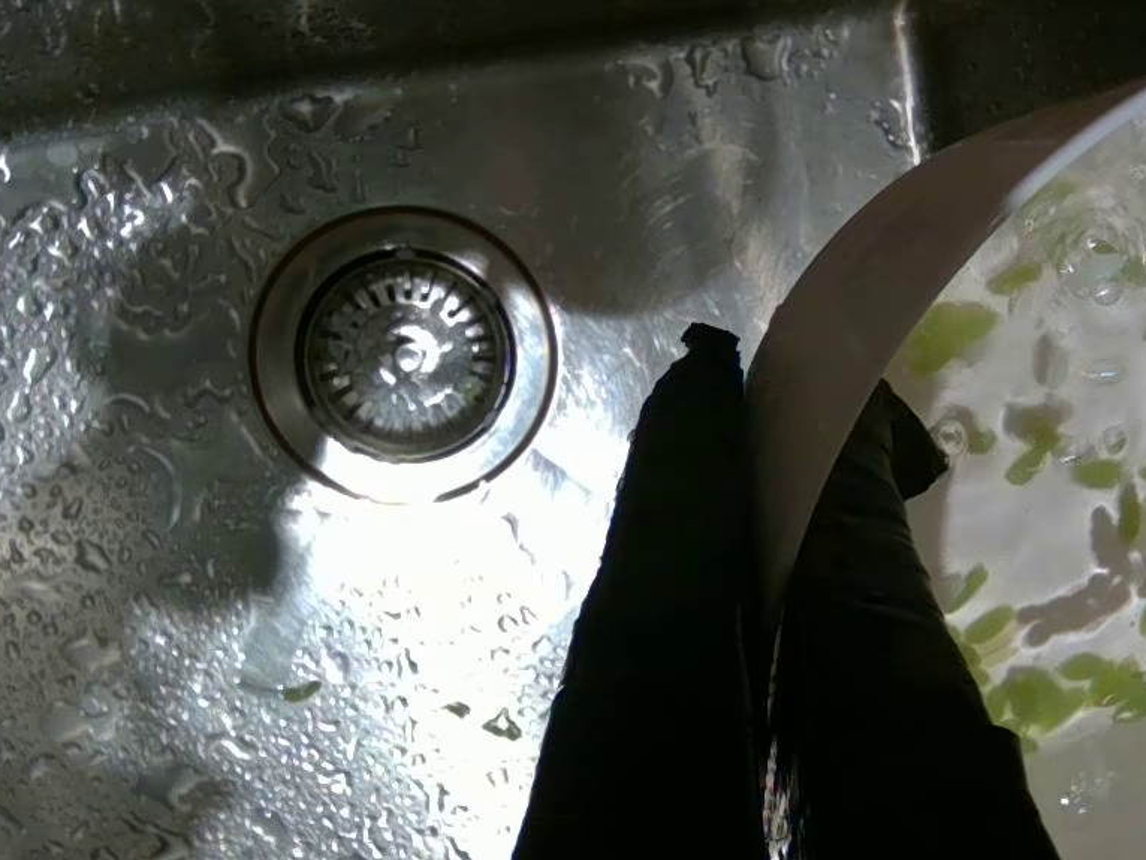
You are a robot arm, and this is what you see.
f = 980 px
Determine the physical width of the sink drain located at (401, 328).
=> 11.3 cm
